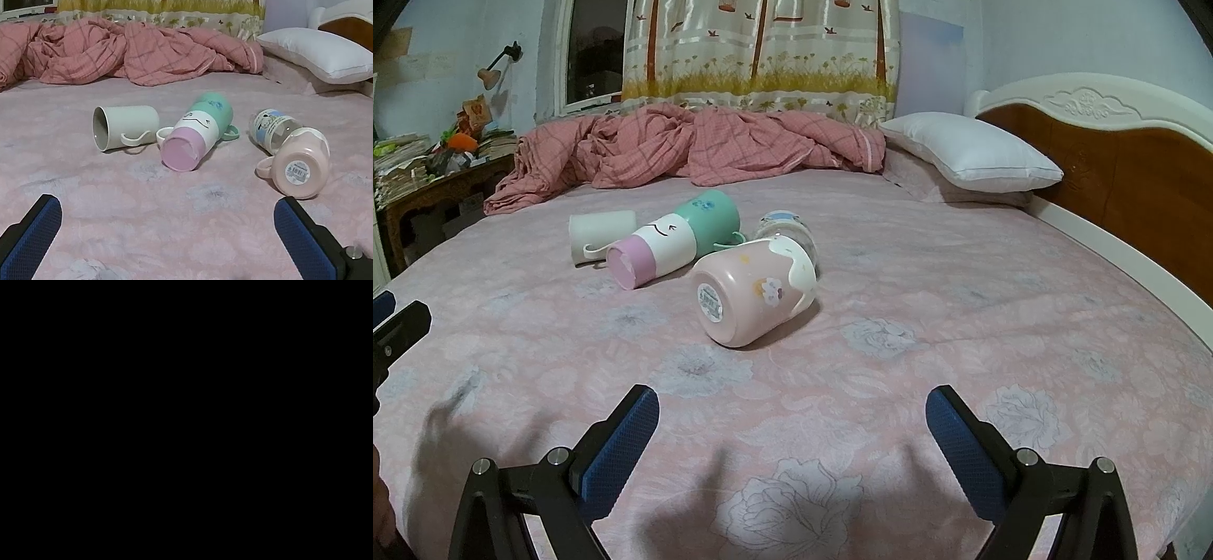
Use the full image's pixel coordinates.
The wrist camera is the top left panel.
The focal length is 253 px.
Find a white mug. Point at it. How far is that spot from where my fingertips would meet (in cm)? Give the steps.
Where the fingertips would meet: pixel (164, 189), depth ≈ 13.1 cm
White mug: pixel (126, 127), depth ≈ 43.9 cm
Forward = object depth - fingertip depth = 43.9 - 13.1 = 30.8 cm
Right of the fingertips ≈ -6.8 cm
Down from the fingertips ≈ -2.8 cm
Total distance = √(forward² + right² + down²) = √(30.8² + (-6.8)² + (-2.8)²) = 31.7 cm
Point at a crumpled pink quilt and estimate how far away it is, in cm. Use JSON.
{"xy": [101, 55], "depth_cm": 103.7}
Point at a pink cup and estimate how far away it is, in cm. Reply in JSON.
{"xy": [300, 164], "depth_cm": 29.3}
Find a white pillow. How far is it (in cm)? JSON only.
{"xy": [323, 55], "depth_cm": 85.0}
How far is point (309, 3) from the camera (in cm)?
139.5
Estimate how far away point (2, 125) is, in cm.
54.3
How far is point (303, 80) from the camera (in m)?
0.998
